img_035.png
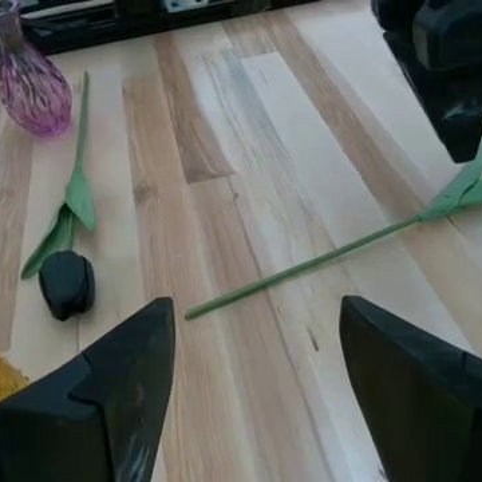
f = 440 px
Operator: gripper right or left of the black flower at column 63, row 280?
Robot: Right
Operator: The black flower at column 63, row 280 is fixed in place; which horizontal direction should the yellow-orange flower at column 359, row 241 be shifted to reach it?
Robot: Left
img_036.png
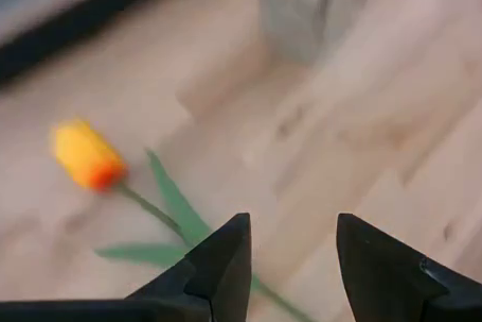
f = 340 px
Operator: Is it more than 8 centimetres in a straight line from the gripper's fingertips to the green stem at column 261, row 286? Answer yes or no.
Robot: Yes
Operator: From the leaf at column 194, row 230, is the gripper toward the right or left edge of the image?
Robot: Right
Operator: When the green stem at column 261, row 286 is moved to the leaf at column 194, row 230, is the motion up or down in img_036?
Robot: Up
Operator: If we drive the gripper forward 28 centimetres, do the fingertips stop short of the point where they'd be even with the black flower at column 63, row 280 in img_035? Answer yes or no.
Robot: No
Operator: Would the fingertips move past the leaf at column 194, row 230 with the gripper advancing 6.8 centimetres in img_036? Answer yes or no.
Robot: No
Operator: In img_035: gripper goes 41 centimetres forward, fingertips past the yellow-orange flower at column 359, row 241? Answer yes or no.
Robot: Yes
